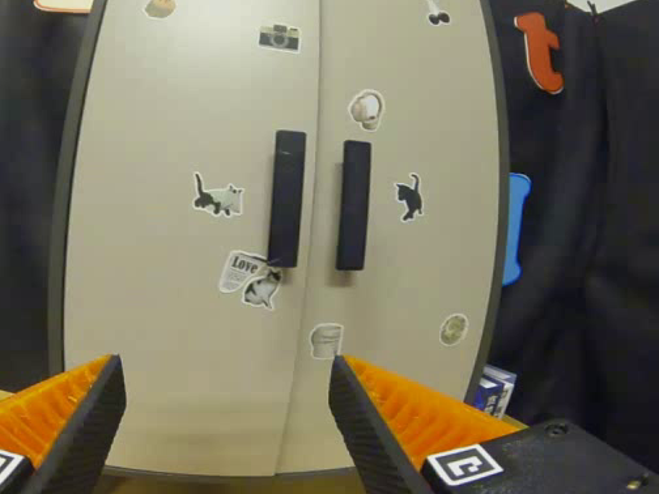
### farther from camera: the spot at (215,64) or the spot at (381,133)?
I think the spot at (381,133).

### Find which of the spot at (304,156) and the spot at (29,41) lies farther from the camera.
It would be the spot at (29,41).

### What distance separates the spot at (497,299) from the camera?
492mm or so.

### Estimate the distance that separates the spot at (29,41) and the spot at (497,299).
Somewhere around 947mm.

### Is the spot at (446,130) at less than 300mm from the camera? Return a boolean.
false

### How far into the scene is the spot at (9,18), counting from the camera?
Close to 533mm.

### How far does the spot at (9,18) sit from the spot at (304,156)?
Around 748mm, point to point.

